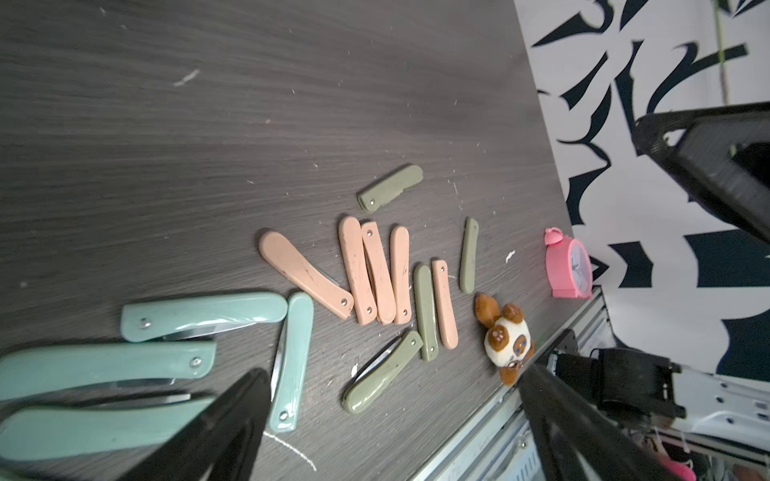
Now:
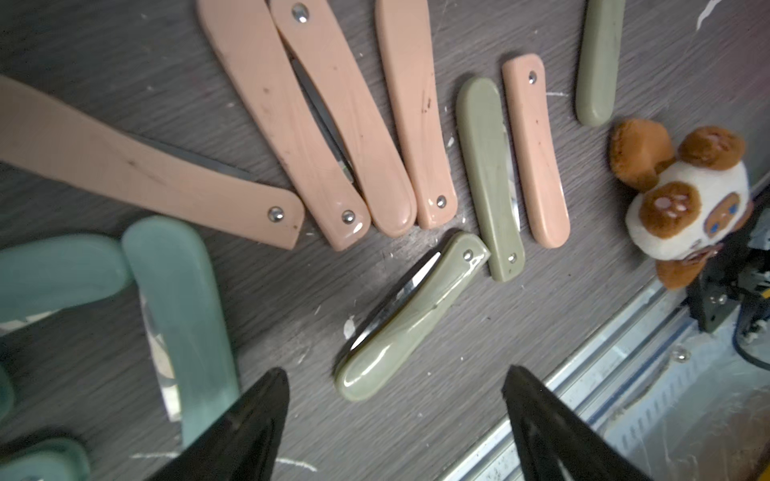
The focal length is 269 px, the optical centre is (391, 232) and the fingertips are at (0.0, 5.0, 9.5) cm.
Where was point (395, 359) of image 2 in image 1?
[374, 393]
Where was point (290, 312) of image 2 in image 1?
[331, 353]
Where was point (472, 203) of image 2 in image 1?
[416, 317]
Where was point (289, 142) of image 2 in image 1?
[357, 274]
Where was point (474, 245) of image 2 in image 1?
[416, 337]
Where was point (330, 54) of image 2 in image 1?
[376, 247]
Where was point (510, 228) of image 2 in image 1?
[432, 332]
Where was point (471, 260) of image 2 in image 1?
[414, 345]
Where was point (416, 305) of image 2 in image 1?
[388, 363]
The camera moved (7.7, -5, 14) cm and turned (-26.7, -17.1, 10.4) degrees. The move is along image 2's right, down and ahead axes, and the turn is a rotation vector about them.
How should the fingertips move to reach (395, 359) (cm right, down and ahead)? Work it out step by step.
In image 1: (374, 393)
Lens distortion: small
Corrected for the turn = (374, 393) rotated by (26.7, 17.1, -10.4) degrees = (469, 248)
Disparity in y = 248 - 359 = -111 px
Pixels from centre = 248 - 232 = 16 px
Depth = (focal length · move down - pixels from centre · move ahead) / disparity = (269 · (-5) - 16 · 14) / (-111) = (-1345 - 224) / (-111) = -1569 / (-111) = 14.1 cm
Right of the camera ≈ 0.2 cm
Down from the camera ≈ 6.2 cm
From the fingertips = (right, down, depth) - fingertips = (0.2, 6.2, 14.1) - (0.0, 5.0, 9.5) = (0.2, 1.2, 4.6) cm
Would closing now pinch that exact spot? no
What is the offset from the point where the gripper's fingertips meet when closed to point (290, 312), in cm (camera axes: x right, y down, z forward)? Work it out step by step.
In image 1: (331, 353)
Lens distortion: small
Corrected for the turn = (331, 353) rotated by (26.7, 17.1, -10.4) degrees = (425, 220)
Disparity in x = 425 - 290 = 135 px
Pixels from centre = 425 - 391 = 34 px
Depth = (focal length · move right - pixels from centre · move ahead) / disparity = (269 · 7.7 - 34 · 14) / 135 = (2071.3 - 476) / 135 = 1595.3 / 135 = 11.8 cm
Right of the camera ≈ -4.4 cm
Down from the camera ≈ 3.3 cm
From the fingertips = (right, down, depth) - fingertips = (-4.4, 3.3, 11.8) - (0.0, 5.0, 9.5) = (-4.4, -1.7, 2.3) cm
Would closing now pinch that exact spot? no
